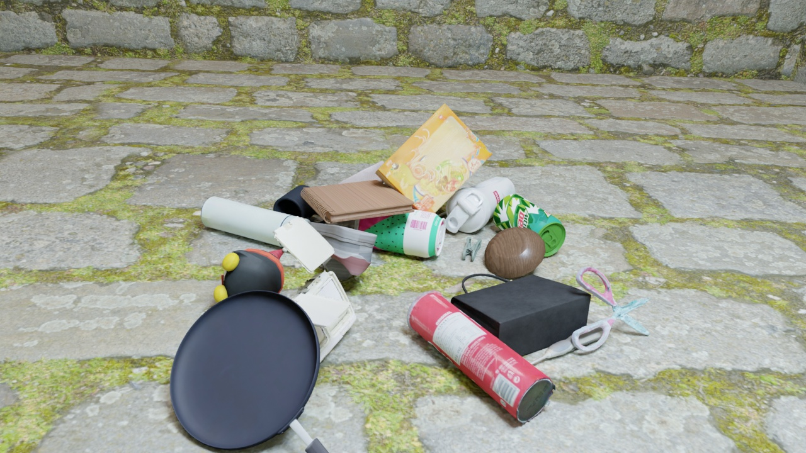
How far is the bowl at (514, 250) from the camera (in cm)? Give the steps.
Edge pixels: (484, 253), (544, 253)
Actual span across the line of sight ≈ 11.3 cm
Apparent span = 544 - 484 = 60 px
Focal length ≈ 580 px
Distance from the camera = focal length × actual span / apparent span = 580 × 11.3 / 60 = 109.2 cm
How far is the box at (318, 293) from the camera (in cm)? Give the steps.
Edge pixels: (290, 216), (334, 346)
Actual span across the line of sight ≈ 19.1 cm
Apparent span = √((334 - 290)² + (346 - 216)²) = 137 px
Distance from the camera = focal length × actual span / apparent span = 580 × 19.1 / 137 = 80.9 cm
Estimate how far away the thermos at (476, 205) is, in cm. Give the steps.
Edge pixels: (502, 176), (449, 232)
Actual span across the line of sight ≈ 16.7 cm
Apparent span = √((502 - 449)² + (232 - 176)²) = 77 px
Distance from the camera = focal length × actual span / apparent span = 580 × 16.7 / 77 = 125.8 cm
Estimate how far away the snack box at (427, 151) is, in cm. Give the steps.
Edge pixels: (401, 194), (468, 127)
Actual span across the line of sight ≈ 19.4 cm
Apparent span = √((468 - 401)² + (194 - 127)²) = 95 px
Distance from the camera = focal length × actual span / apparent span = 580 × 19.4 / 95 = 118.4 cm
